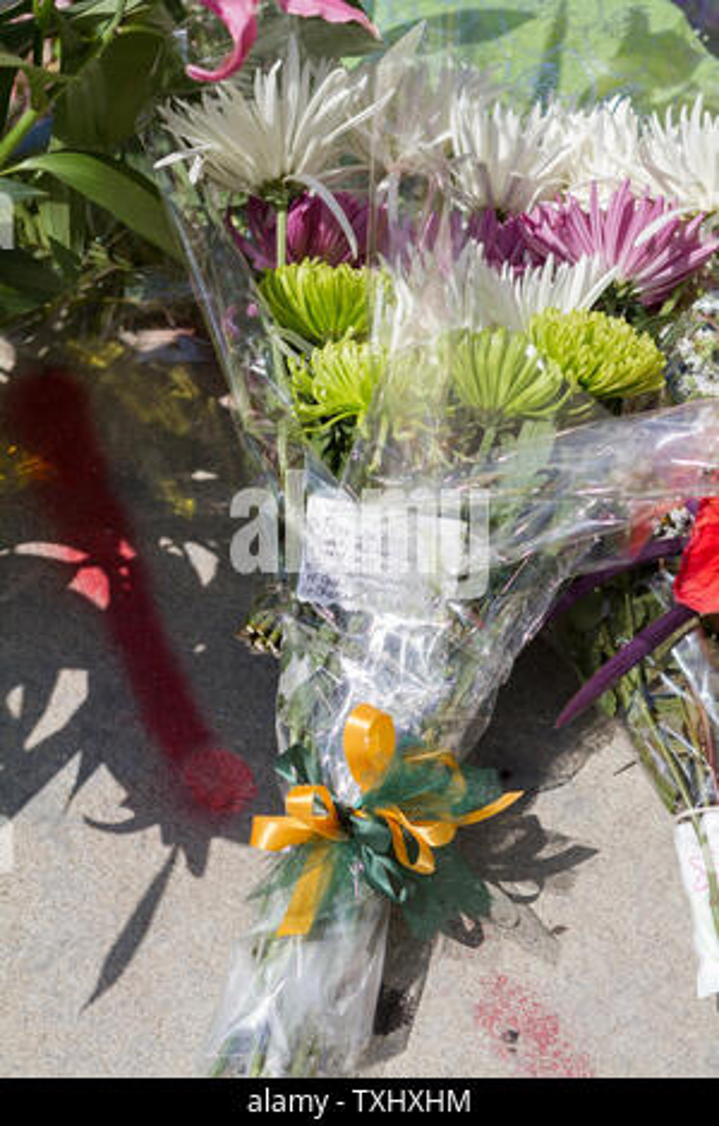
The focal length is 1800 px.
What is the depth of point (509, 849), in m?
1.008
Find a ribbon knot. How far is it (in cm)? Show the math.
Position in the image: (367, 818)
Endpoints: (269, 851), (461, 770)
Apparent size = sqrt((461 - 269)**2 + (851 - 770)**2) = 208 px
Actual size ~ 10.8 cm
Distance = focal length * actual size / apparent size = 1800 * 10.8 / 208 = 93.5 cm
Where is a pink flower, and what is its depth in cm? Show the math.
Position in the image: (305, 231)
Endpoints: (231, 233), (384, 226)
Apparent size = sqrt((384 - 231)**2 + (233 - 226)**2) = 153 px
Actual size ~ 8.6 cm
Distance = focal length * actual size / apparent size = 1800 * 8.6 / 153 = 101.2 cm
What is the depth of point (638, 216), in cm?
96.7
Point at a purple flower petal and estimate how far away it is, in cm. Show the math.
Position in the image: (626, 662)
Endpoints: (554, 724), (686, 607)
Apparent size = sqrt((686 - 554)**2 + (724 - 607)**2) = 176 px
Actual size ~ 9.6 cm
Distance = focal length * actual size / apparent size = 1800 * 9.6 / 176 = 98.2 cm
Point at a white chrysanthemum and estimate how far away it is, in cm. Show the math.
Position in the image: (485, 293)
Endpoints: (396, 303), (614, 279)
Apparent size = sqrt((614 - 396)**2 + (303 - 279)**2) = 219 px
Actual size ~ 11.4 cm
Distance = focal length * actual size / apparent size = 1800 * 11.4 / 219 = 93.7 cm
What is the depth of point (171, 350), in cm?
126.6
